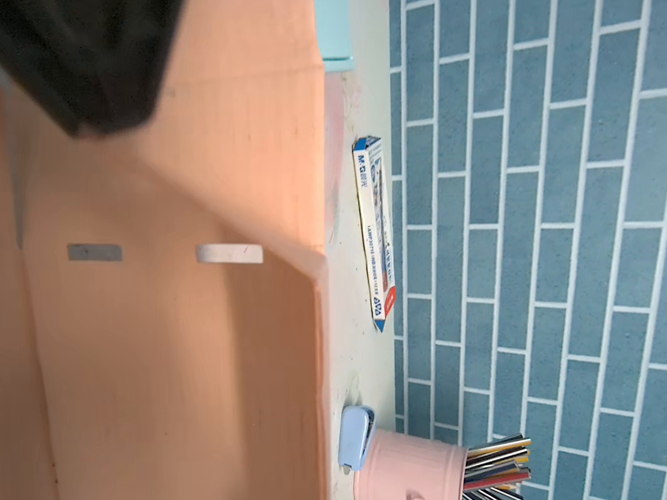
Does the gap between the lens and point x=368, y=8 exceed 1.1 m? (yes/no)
no
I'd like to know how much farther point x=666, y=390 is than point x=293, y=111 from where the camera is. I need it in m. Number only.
0.380
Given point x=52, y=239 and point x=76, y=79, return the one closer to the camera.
point x=76, y=79
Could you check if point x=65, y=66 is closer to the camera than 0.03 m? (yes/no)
no
